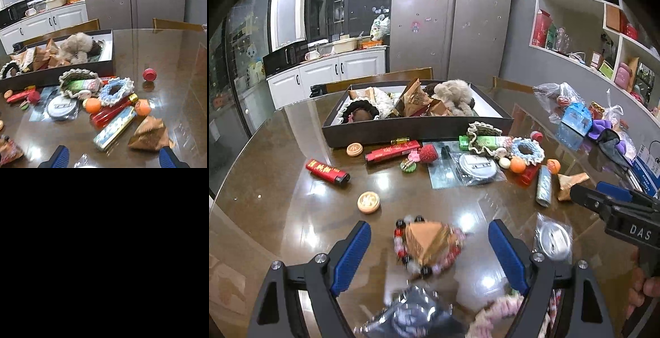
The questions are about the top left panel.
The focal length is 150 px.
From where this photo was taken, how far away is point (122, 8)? approximately 1.174 m
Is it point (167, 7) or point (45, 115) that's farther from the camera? point (167, 7)
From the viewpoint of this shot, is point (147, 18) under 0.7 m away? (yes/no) no
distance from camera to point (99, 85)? approximately 0.255 m
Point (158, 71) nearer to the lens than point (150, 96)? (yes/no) no
